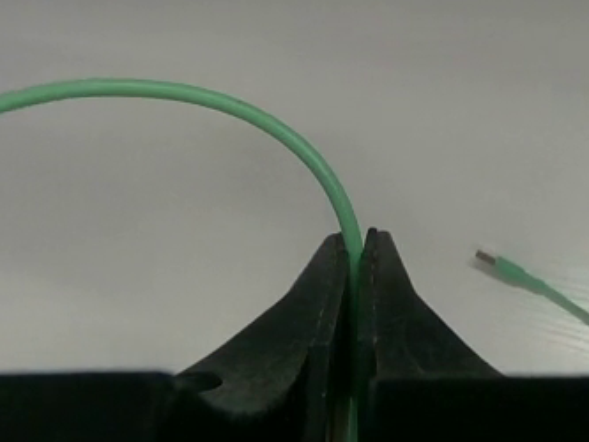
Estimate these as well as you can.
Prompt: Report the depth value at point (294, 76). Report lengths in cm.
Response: 50.9 cm

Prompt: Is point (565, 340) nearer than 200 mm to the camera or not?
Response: Nope

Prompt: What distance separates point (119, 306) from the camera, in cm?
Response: 48.3 cm

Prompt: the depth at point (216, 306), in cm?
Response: 46.0 cm

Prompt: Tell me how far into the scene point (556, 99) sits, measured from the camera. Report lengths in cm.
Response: 43.4 cm

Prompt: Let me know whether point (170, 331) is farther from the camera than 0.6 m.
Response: Nope

